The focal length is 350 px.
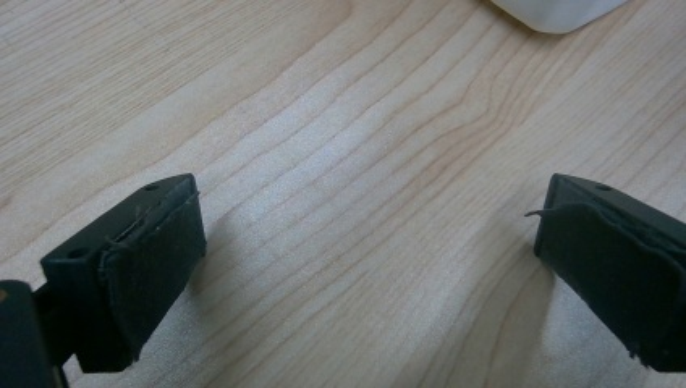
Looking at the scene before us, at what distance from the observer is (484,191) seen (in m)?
0.108

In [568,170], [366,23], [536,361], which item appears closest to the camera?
[536,361]

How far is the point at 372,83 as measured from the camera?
12.3 centimetres

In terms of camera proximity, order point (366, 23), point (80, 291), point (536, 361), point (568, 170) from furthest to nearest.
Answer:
point (366, 23)
point (568, 170)
point (536, 361)
point (80, 291)

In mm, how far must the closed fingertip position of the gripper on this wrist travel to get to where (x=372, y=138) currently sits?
20

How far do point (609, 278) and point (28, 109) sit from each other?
0.565ft

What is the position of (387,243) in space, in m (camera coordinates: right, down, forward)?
(0.013, 0.014, 0.101)

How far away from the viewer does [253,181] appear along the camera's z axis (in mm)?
108

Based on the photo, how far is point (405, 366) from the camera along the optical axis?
0.089 meters

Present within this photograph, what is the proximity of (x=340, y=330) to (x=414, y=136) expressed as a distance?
0.064 m

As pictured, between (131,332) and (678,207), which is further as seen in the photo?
(678,207)

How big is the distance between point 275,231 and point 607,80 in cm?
12.8

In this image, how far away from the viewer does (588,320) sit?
0.309 ft

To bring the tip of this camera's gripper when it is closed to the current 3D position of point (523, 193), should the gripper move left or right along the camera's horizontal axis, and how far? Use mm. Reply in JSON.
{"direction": "right", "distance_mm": 46}

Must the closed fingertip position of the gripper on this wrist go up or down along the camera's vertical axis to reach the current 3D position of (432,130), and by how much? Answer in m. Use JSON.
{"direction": "up", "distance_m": 0.023}

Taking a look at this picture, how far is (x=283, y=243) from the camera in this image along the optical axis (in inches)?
3.98

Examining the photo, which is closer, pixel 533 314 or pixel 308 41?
pixel 533 314

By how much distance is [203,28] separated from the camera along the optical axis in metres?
0.132

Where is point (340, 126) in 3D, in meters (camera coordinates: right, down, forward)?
(-0.001, -0.022, 0.116)

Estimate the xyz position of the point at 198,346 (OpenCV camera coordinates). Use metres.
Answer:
(-0.038, 0.039, 0.090)

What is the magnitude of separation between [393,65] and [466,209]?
0.058m

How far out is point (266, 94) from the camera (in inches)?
4.76

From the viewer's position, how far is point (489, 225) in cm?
10.4

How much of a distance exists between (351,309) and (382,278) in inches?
0.47

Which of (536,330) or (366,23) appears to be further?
(366,23)

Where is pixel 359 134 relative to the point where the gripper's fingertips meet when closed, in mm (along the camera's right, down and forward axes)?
(-4, -21, 4)
